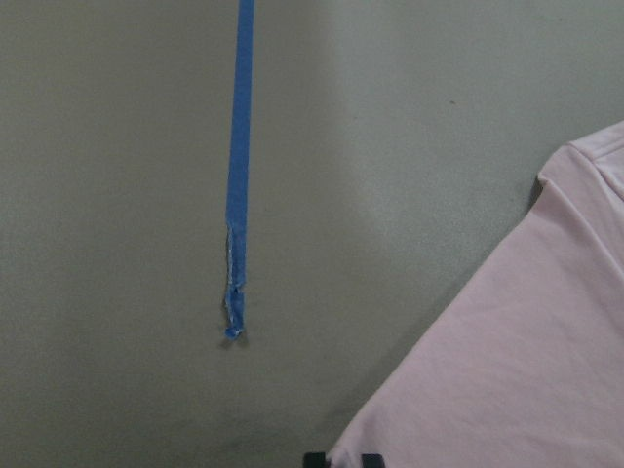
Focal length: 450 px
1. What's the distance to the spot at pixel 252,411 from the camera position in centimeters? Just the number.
17.0
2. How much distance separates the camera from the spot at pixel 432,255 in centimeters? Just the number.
20.9
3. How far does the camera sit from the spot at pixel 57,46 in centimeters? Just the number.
27.4
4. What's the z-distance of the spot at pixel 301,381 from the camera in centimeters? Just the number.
17.7
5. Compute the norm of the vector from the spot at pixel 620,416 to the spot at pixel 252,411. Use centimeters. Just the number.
14.2
